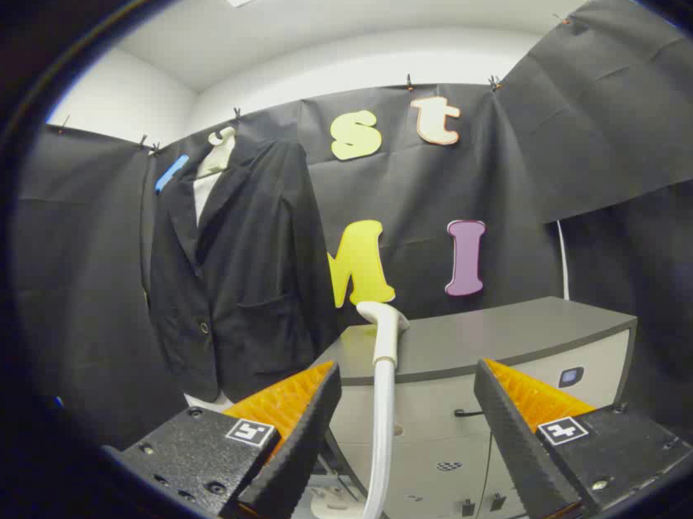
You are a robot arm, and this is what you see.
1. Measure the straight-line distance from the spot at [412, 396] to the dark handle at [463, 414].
0.070 meters.
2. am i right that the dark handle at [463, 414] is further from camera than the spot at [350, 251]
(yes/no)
No.
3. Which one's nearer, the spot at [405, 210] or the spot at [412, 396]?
The spot at [412, 396].
